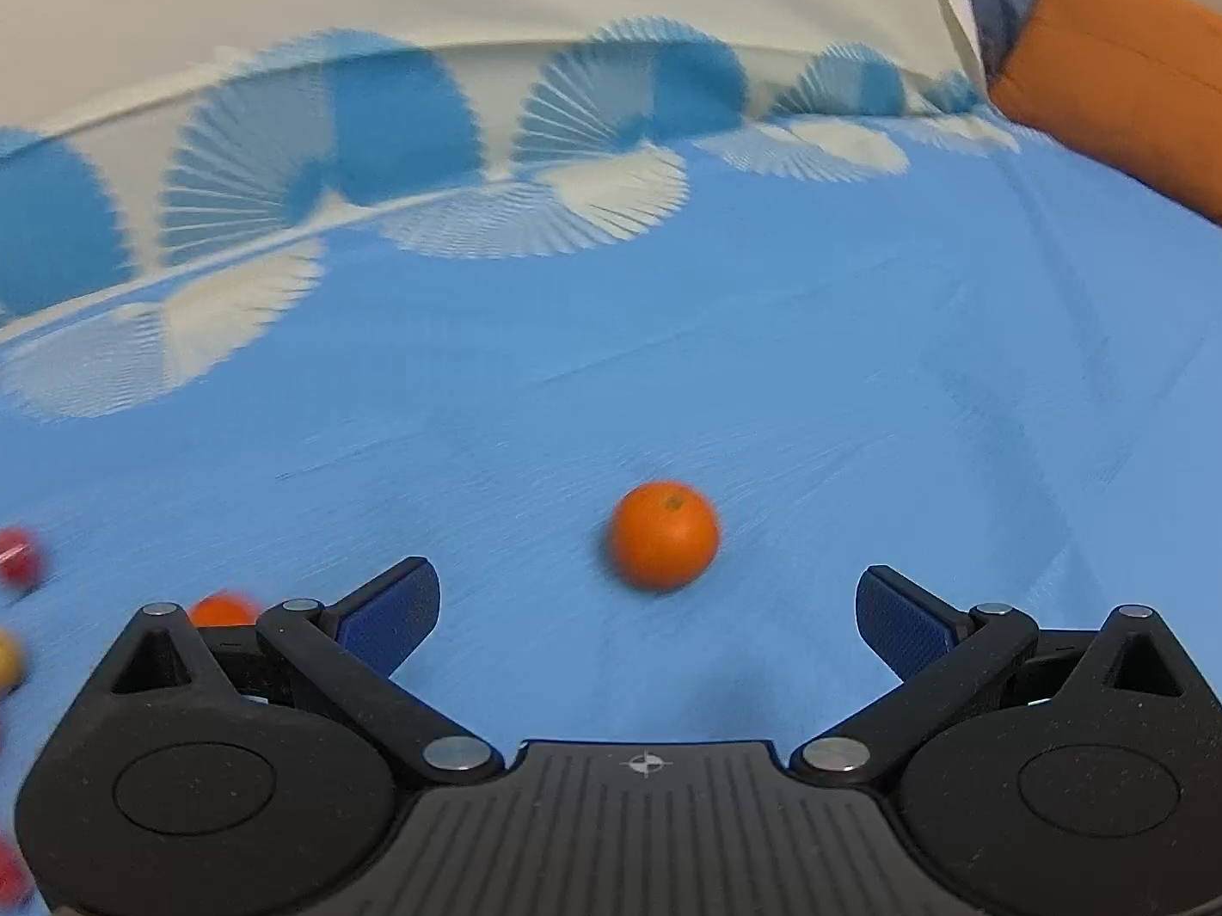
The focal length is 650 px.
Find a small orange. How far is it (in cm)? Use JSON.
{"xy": [665, 534], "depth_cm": 20.9}
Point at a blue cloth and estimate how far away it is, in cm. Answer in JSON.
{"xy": [825, 373], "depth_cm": 31.6}
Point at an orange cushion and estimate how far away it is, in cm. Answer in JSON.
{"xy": [1151, 89], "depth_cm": 66.2}
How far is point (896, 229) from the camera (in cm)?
46.6
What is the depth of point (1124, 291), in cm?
42.1
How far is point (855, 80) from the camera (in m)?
0.687
